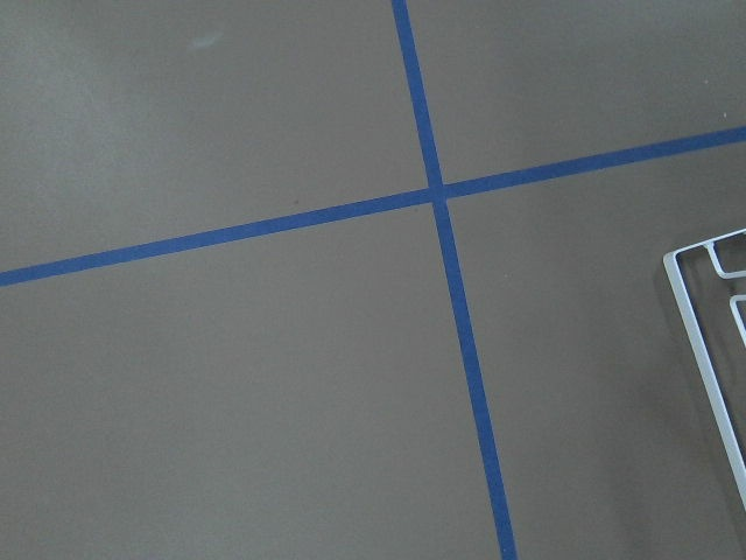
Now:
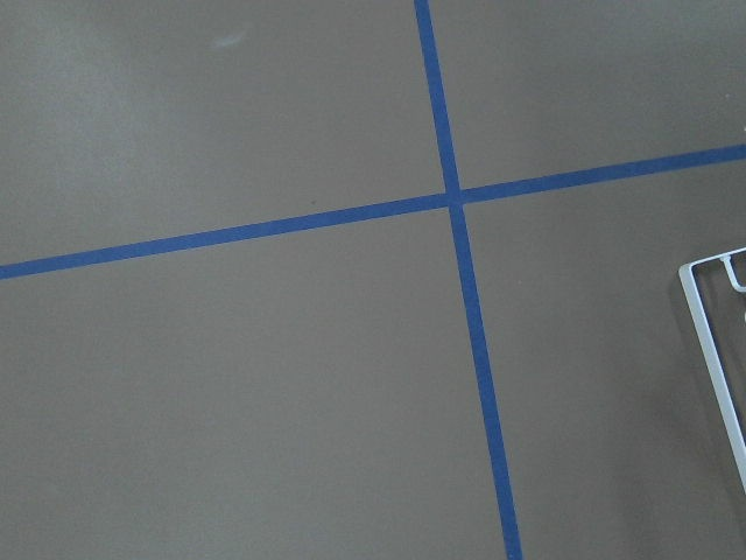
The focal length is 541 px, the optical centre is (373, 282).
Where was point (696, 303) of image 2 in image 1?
[681, 292]
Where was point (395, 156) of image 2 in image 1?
[377, 154]
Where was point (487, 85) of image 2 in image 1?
[467, 79]
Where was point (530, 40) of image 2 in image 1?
[509, 32]
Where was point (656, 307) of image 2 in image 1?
[643, 297]
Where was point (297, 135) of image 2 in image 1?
[278, 135]
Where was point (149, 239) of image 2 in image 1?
[132, 245]
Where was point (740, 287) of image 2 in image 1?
[725, 274]
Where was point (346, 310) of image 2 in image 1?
[332, 310]
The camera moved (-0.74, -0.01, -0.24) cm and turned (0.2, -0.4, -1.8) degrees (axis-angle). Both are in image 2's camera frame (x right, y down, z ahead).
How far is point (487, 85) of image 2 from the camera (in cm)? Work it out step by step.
Same point in image 1: (467, 79)
Lens distortion: small
Corrected for the turn = (467, 79) rotated by (-0.2, 0.4, 1.8) degrees = (477, 84)
Parallax in x = 477 - 487 = -10 px
Pixels from centre = 477 - 373 = 104 px
Depth = (focal length * move right - pixels from centre * move ahead) / parallax = (541 * (-0.74) - 104 * (-0.24)) / (-10) = (-400.34 - (-24.96)) / (-10) = -375.38 / (-10) = 37.5 cm
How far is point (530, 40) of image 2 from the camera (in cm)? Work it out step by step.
Same point in image 1: (509, 32)
Lens distortion: small
Corrected for the turn = (509, 32) rotated by (-0.2, 0.4, 1.8) degrees = (521, 38)
Parallax in x = 521 - 530 = -9 px, too small to triangulate
Estimated depth: about 38.1 cm
